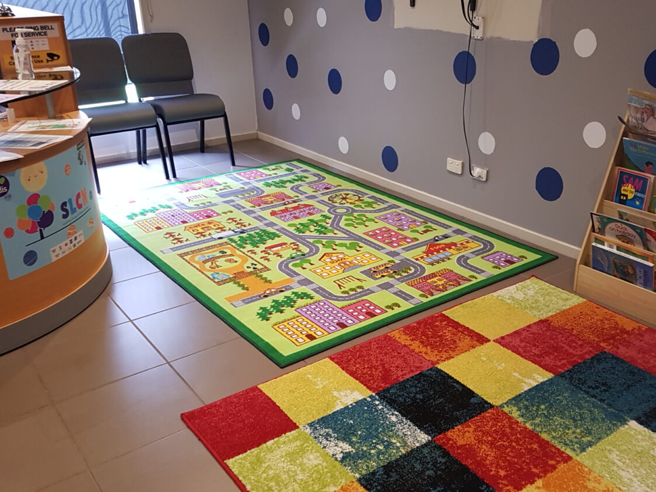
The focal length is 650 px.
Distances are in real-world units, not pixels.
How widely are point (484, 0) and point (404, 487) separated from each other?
275 centimetres

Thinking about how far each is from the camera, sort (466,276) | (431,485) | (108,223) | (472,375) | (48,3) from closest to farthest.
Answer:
(431,485), (472,375), (466,276), (108,223), (48,3)

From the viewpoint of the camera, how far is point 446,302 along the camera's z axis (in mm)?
3150

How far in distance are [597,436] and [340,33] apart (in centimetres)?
350

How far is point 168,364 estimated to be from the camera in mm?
2736

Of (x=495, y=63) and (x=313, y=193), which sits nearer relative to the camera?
(x=495, y=63)

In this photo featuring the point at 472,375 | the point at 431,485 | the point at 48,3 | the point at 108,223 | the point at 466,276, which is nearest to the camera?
the point at 431,485

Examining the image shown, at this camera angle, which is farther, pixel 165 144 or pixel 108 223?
pixel 165 144

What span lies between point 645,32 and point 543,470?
209cm

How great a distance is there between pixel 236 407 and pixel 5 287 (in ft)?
3.80

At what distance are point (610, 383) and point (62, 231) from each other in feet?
8.09

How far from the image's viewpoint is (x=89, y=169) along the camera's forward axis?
11.1 feet

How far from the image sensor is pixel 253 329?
2.94 m

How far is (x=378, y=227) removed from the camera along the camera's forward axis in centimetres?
405

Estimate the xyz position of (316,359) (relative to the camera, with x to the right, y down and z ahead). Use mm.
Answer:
(-48, 479, 2722)

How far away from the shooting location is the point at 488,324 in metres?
2.92

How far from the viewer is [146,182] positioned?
497 centimetres

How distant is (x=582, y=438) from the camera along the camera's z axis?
2.20 metres

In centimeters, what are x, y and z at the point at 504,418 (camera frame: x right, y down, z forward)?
(64, 62, 231)

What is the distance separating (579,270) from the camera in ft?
10.3

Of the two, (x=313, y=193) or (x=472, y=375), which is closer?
(x=472, y=375)

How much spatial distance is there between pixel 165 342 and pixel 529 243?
215 cm

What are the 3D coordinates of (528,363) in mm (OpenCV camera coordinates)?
(826, 485, 2627)
